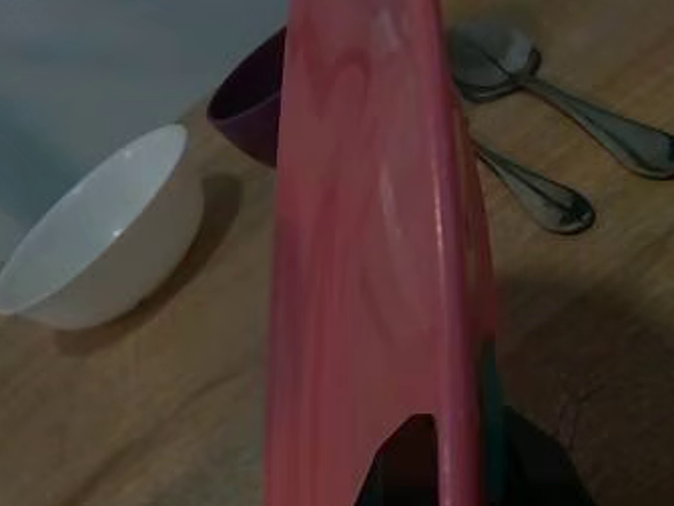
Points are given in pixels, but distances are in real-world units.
| point (165, 266) ↔ point (632, 235) distance | 266mm |
| point (654, 266) ↔ point (241, 294) distance | 216mm |
| point (243, 185) ↔ point (438, 67) distance | 419mm |
| point (243, 185) vs point (552, 320) farther | Point (243, 185) |
| point (241, 294) range from camera | 400mm |
| range to point (165, 266) | 442mm |
| closest to lens, point (632, 235) or point (438, 67) | Point (438, 67) |
